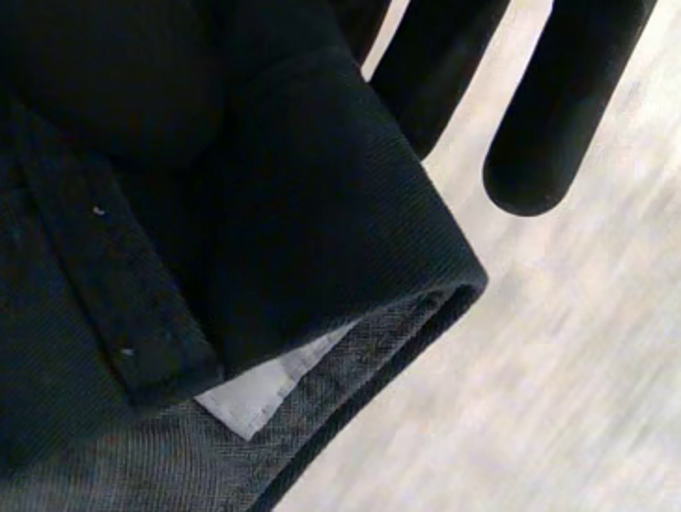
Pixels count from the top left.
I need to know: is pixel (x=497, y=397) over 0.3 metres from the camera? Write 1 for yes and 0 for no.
1
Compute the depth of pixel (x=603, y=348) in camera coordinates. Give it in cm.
53.3 centimetres.
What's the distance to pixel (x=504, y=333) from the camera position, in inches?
21.4 inches.
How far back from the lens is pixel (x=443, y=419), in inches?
22.0 inches.
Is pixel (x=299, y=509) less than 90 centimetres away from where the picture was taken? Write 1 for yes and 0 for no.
1
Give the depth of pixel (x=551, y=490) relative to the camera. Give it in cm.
54.6 centimetres.
